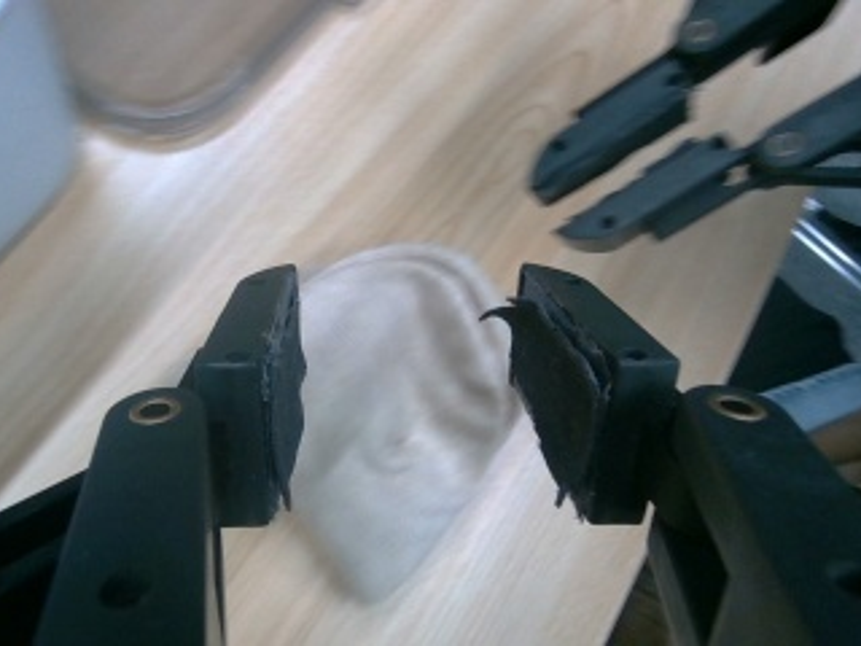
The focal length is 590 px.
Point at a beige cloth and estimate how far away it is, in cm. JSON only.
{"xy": [410, 405], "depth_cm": 18.4}
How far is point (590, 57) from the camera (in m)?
0.246
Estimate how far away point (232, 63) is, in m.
0.207
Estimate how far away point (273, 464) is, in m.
0.083
